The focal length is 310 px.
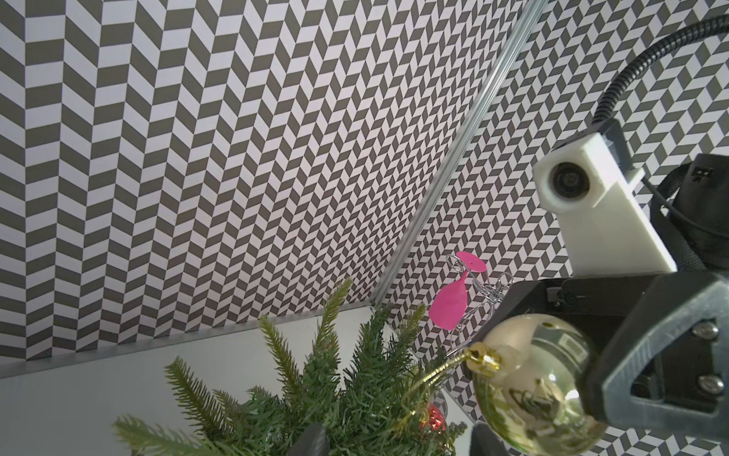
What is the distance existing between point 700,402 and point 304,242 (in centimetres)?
61.3

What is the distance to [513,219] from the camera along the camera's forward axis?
72.9 cm

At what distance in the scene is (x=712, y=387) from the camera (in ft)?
0.39

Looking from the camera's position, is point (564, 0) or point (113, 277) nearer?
point (113, 277)

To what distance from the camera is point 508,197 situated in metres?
0.74

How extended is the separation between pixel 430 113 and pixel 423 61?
111 millimetres

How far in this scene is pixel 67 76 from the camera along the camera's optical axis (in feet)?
1.11

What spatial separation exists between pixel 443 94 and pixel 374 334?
611 millimetres

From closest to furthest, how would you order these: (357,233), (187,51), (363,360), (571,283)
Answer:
(571,283), (363,360), (187,51), (357,233)

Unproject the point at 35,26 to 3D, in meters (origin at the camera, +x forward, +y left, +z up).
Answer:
(0.312, 0.302, 0.171)

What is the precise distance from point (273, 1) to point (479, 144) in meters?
0.56

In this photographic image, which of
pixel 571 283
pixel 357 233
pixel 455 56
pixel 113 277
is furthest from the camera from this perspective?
pixel 357 233

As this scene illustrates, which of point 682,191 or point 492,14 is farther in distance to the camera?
point 492,14

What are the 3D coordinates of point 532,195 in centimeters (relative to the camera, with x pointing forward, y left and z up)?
(69.9, -38.7, 6.8)

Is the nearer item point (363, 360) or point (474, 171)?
point (363, 360)

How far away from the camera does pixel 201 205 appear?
48.9 centimetres

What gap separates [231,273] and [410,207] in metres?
0.48

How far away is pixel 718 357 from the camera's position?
122 millimetres

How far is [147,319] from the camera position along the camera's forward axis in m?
0.53

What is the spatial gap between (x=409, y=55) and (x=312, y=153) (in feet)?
0.81

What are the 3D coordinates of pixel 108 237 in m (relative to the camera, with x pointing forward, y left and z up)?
(0.433, 0.349, -0.014)

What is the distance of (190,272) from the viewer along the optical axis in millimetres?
534

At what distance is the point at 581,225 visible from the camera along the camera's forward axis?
173 mm
